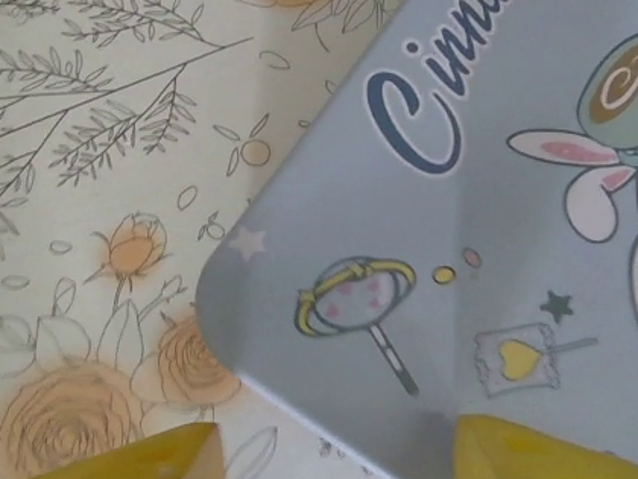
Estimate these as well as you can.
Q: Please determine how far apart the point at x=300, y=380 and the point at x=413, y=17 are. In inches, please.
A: 2.9
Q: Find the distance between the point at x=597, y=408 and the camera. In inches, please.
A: 4.2
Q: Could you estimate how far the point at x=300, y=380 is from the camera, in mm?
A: 100
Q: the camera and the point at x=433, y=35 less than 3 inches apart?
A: No
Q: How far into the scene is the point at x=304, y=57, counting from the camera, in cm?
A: 19.9
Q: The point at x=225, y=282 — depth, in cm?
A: 10.2
